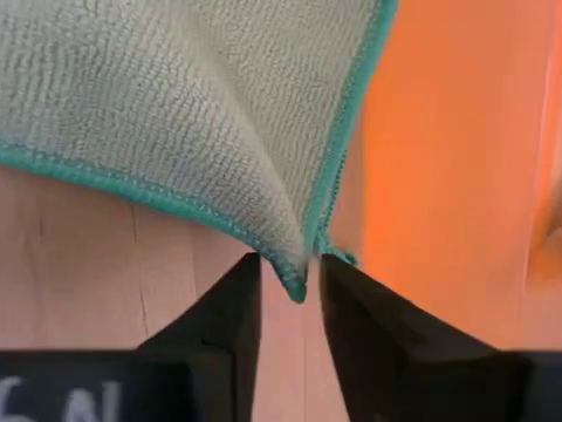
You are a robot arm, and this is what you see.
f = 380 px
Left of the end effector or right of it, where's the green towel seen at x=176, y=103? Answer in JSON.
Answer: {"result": "left"}
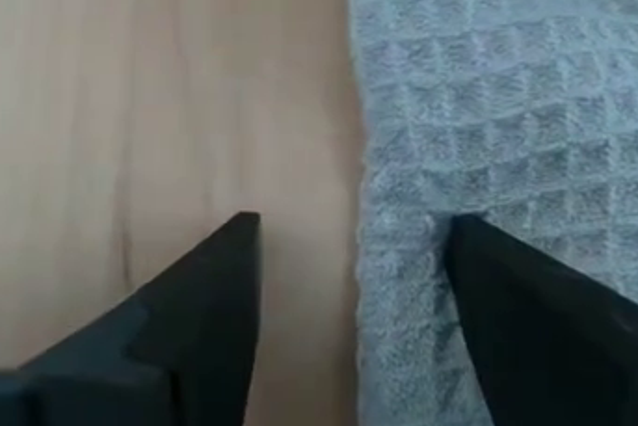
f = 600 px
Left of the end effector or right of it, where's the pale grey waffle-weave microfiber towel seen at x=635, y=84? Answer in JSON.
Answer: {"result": "right"}
